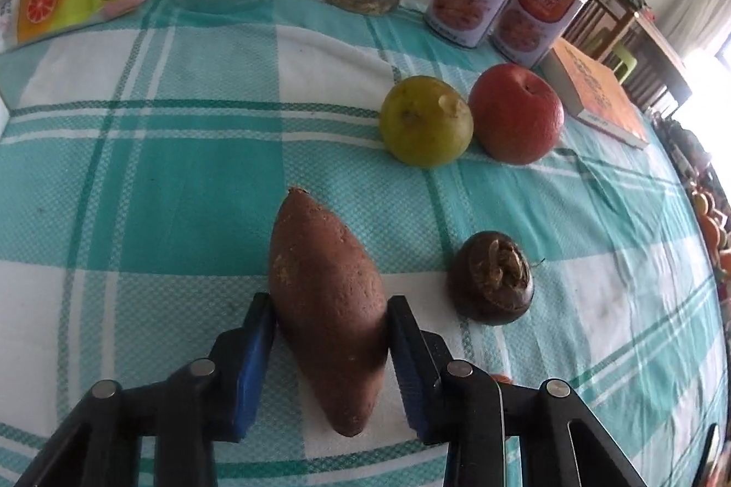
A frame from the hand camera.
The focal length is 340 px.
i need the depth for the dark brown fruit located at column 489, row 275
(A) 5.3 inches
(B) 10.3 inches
A

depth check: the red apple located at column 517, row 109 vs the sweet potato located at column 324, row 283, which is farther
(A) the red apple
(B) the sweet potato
A

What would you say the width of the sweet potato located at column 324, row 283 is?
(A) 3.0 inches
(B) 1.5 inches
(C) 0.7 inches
B

